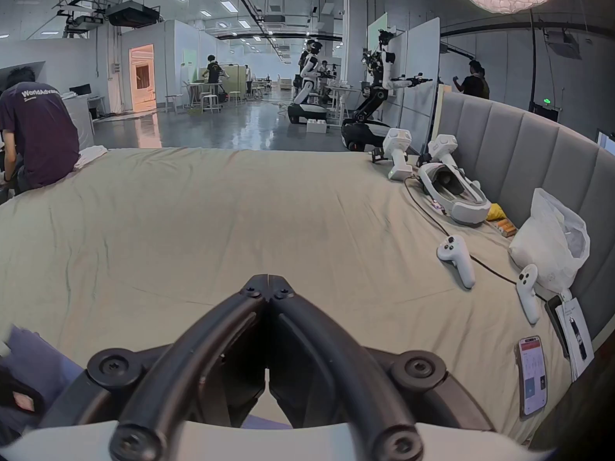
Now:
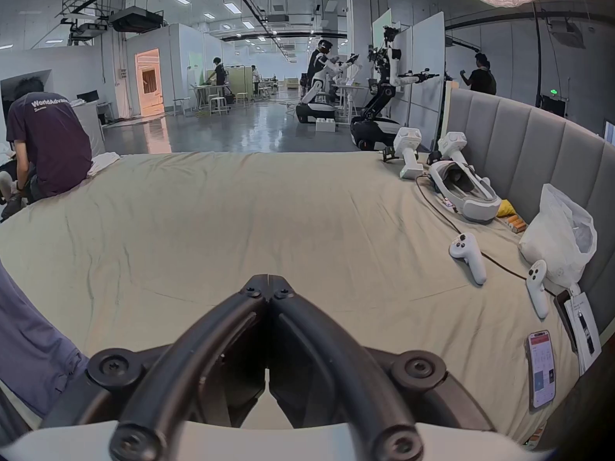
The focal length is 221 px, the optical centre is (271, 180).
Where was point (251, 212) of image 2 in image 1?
[234, 209]
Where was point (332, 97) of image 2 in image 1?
[324, 99]
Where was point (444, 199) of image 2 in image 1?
[432, 201]
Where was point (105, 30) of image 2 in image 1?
[101, 24]
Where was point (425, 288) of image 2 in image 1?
[411, 291]
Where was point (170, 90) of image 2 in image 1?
[163, 86]
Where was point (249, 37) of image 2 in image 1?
[244, 36]
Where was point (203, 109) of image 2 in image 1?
[195, 106]
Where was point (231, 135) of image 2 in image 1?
[222, 133]
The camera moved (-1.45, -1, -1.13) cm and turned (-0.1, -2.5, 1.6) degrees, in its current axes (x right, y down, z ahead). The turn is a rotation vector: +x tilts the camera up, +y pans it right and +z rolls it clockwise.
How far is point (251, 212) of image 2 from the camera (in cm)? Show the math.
Same point in image 1: (234, 209)
Lens distortion: small
Without the rotation = (234, 209) rotated by (0.1, 2.5, -1.6) degrees = (245, 209)
Shift in x = 245 - 251 = -6 px, too small to triangulate
Depth ≈ 56.5 cm
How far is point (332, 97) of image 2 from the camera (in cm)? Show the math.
Same point in image 1: (324, 99)
Lens distortion: small
Without the rotation = (324, 99) rotated by (0.1, 2.5, -1.6) degrees = (332, 96)
Shift in y = 96 - 97 = -1 px, too small to triangulate
Depth ≈ 394.0 cm
